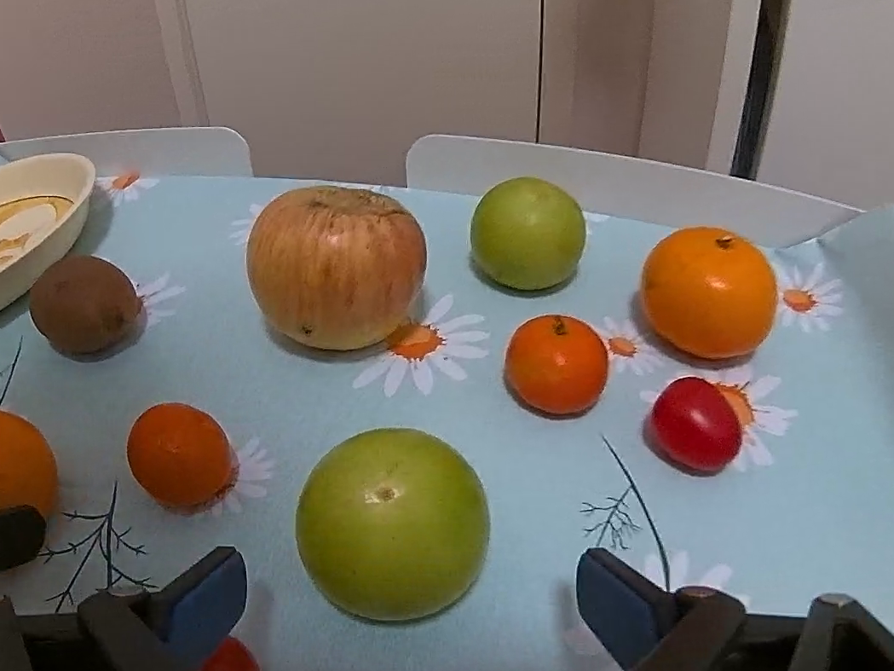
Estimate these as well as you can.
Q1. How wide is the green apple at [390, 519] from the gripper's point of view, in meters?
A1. 0.050 m

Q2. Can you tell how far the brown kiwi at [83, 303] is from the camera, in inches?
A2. 10.0 in

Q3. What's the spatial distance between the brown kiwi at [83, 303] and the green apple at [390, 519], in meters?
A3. 0.188 m

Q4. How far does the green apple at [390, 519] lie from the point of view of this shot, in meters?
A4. 0.152 m

